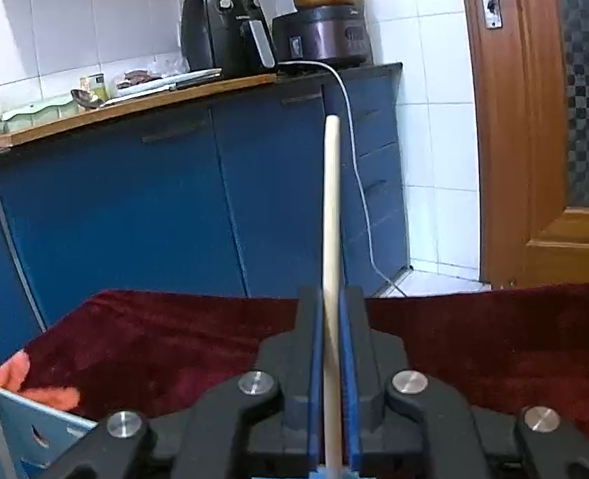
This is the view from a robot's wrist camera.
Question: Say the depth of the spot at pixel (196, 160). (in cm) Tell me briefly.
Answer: 85.3 centimetres, roughly.

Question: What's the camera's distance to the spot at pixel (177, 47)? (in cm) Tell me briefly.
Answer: The camera is 128.5 centimetres from the spot at pixel (177, 47).

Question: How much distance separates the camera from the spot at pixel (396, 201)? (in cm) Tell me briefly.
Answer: Maybe 149.8 centimetres.

